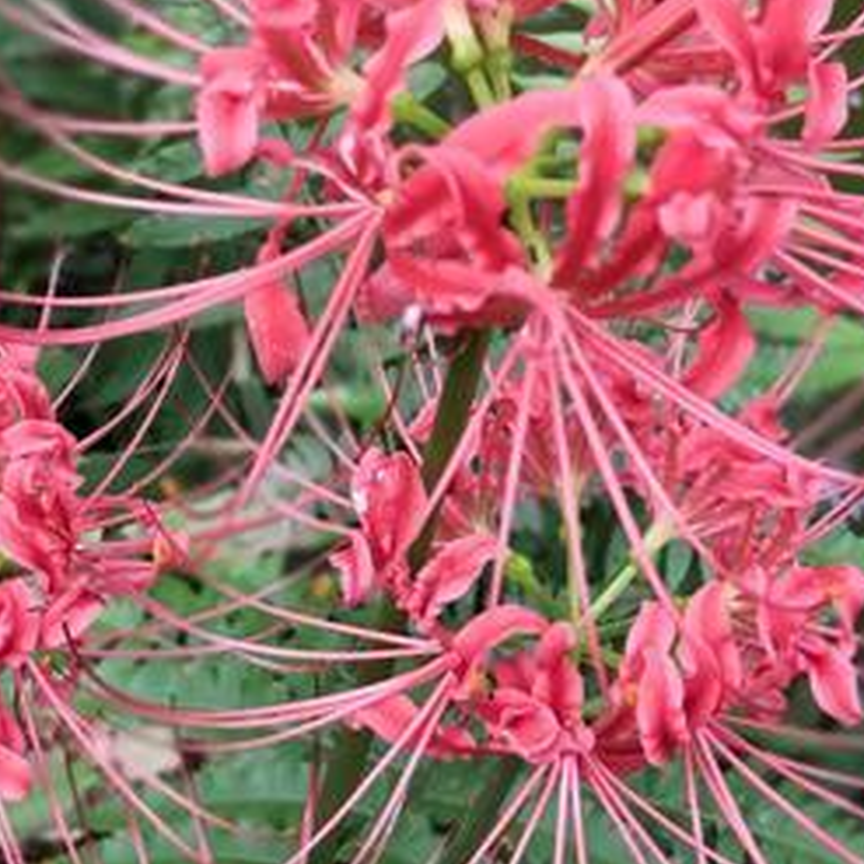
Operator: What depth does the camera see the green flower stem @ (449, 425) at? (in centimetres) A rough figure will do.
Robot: 47 cm
